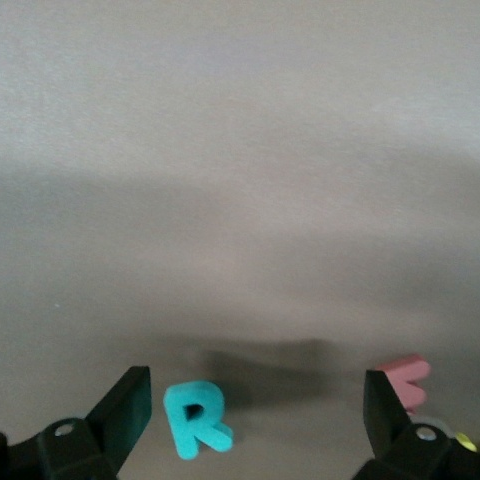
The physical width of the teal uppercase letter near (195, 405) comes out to 2.5 centimetres.
